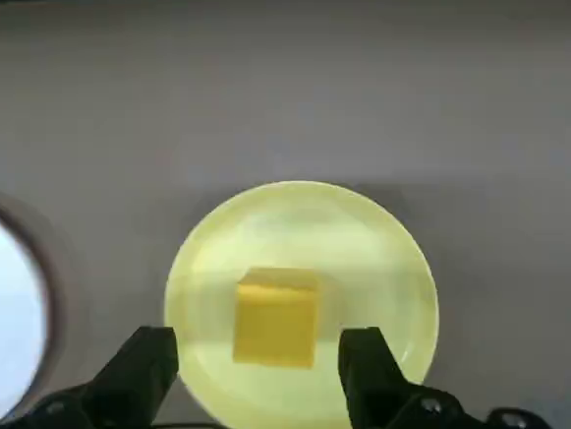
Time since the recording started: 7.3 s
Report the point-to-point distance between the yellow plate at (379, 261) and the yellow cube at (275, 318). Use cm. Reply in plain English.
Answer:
Looks like 9.0 centimeters.
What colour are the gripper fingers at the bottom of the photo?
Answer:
Black
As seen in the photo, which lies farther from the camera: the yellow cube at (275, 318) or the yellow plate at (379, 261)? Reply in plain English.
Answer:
It would be the yellow plate.
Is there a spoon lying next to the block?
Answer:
No, there is no spoon next to the block.
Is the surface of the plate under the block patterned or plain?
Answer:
The plate's surface looks plain, with no printed pattern.
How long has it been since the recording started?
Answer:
It has been 7.3 seconds since the recording started.
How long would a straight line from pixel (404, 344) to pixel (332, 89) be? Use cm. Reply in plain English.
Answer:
Somewhere around 18.7 centimeters.
